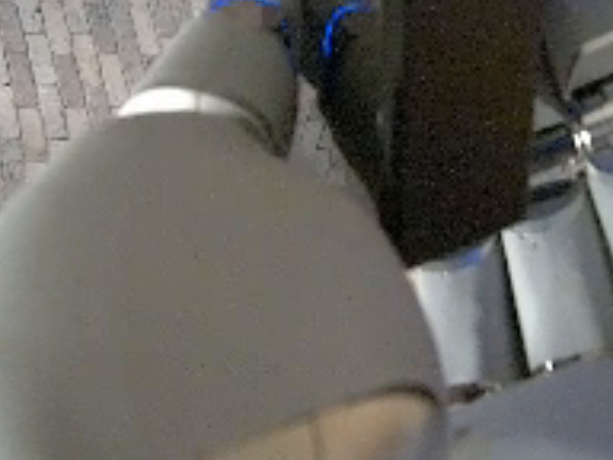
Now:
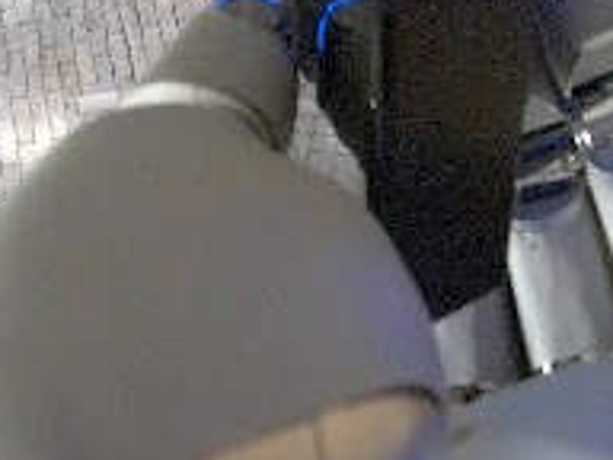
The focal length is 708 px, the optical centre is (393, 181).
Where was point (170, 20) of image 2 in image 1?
out of view
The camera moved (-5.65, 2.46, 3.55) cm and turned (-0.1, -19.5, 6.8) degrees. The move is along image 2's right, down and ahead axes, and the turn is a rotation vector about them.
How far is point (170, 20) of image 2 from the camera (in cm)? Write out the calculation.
Same point in image 1: out of view, so can't triangulate
Estimated depth ~ 64.7 cm
